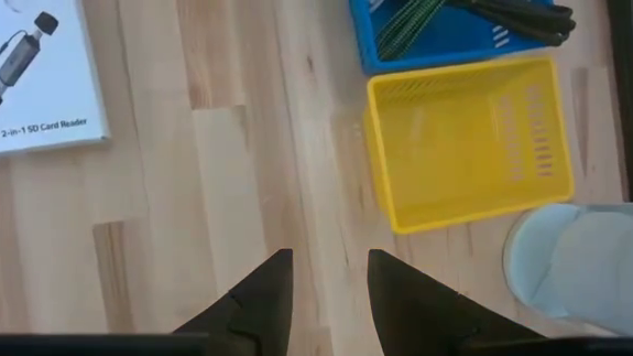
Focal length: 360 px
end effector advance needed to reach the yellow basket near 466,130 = 9.0 inches
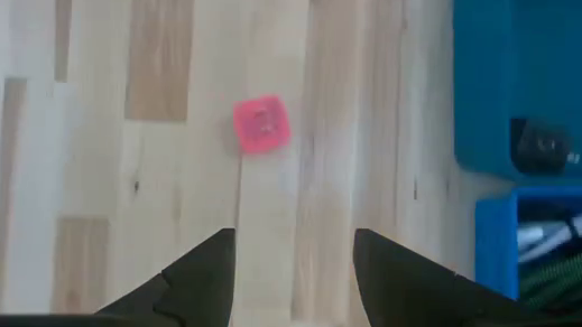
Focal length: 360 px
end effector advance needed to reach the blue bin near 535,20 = 9.1 inches
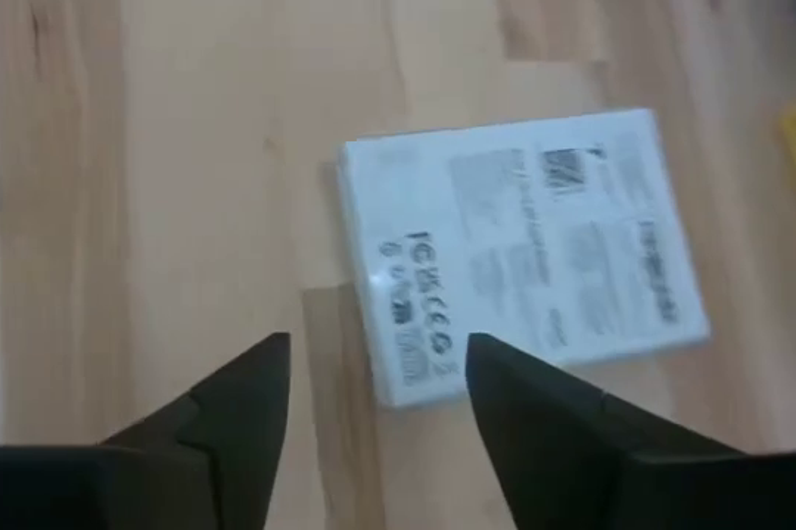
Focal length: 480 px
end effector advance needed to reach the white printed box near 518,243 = 2.3 inches
